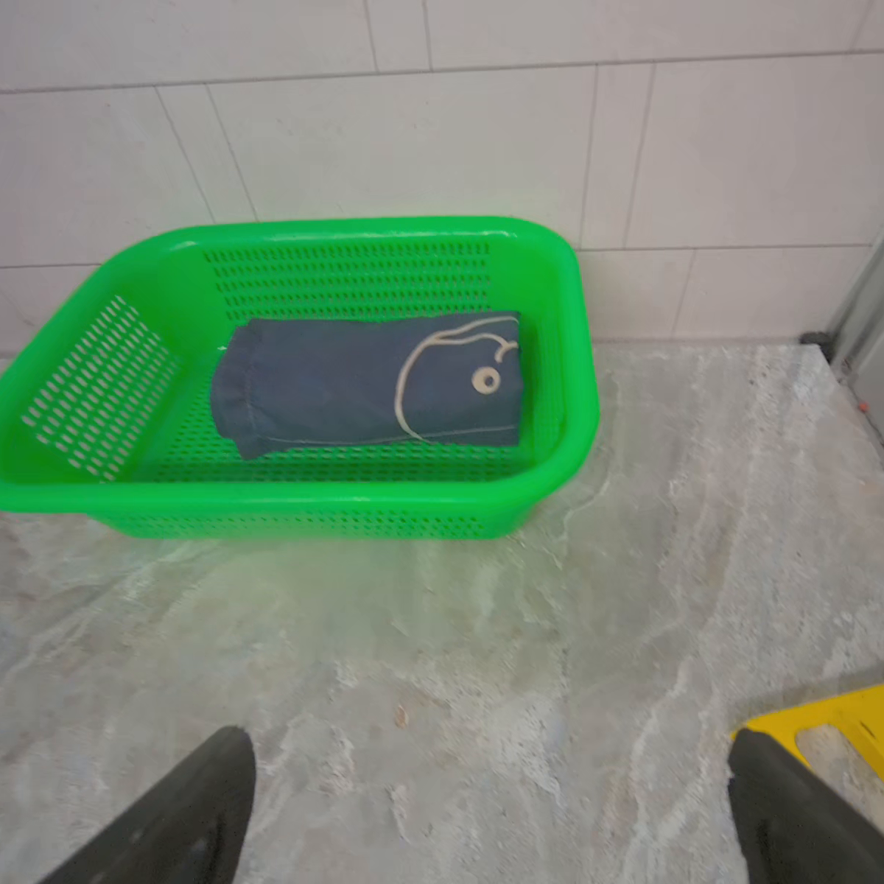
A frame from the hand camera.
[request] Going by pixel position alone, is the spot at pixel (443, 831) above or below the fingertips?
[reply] Below
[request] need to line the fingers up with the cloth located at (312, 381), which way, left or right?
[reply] Left
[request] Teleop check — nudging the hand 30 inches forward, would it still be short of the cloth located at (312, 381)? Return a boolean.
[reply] False
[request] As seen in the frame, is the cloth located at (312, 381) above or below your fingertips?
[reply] Above
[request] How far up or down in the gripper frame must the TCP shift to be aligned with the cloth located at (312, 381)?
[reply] Down by 1.2 inches
